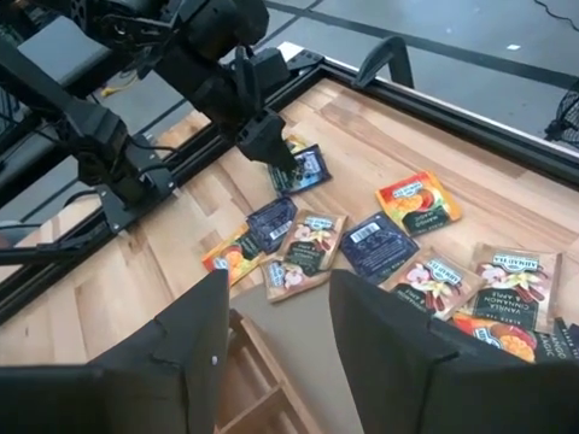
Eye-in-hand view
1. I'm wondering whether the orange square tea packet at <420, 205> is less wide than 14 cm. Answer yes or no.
Yes
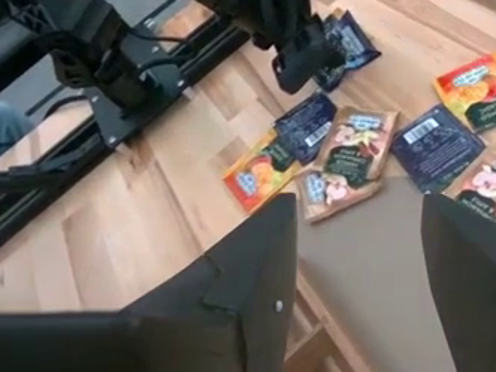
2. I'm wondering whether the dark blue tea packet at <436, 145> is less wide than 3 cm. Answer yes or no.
No
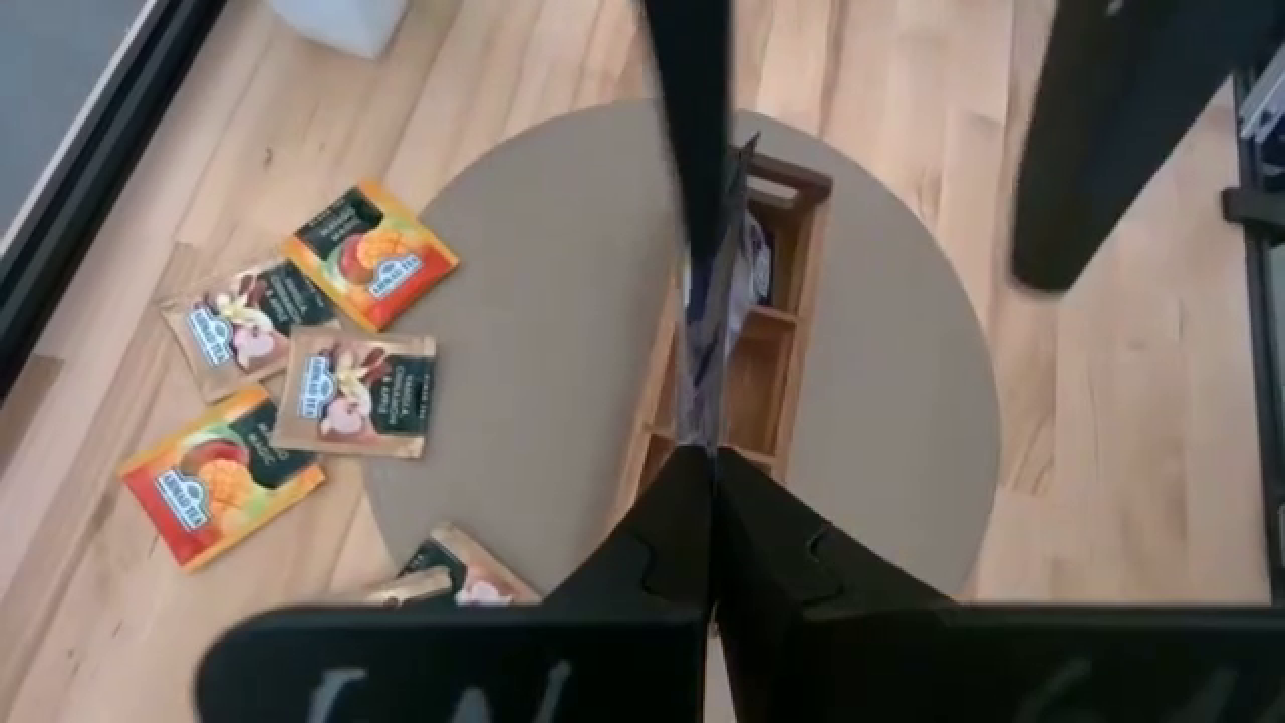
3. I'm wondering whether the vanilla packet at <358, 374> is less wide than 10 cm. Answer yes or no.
Yes
